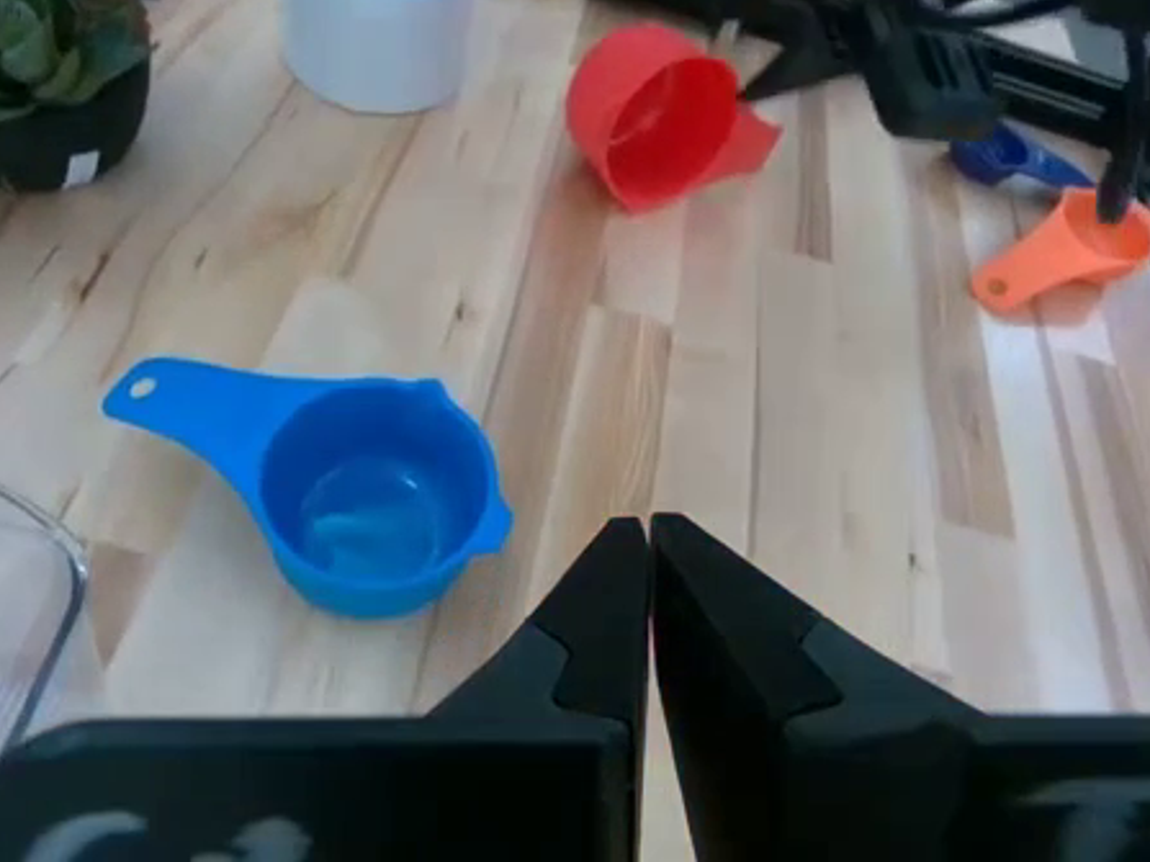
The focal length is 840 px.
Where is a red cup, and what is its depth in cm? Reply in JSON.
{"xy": [659, 124], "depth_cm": 46.4}
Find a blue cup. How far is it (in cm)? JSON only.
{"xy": [351, 459], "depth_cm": 31.6}
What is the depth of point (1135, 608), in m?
0.38
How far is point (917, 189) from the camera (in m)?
0.53
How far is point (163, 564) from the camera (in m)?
0.29
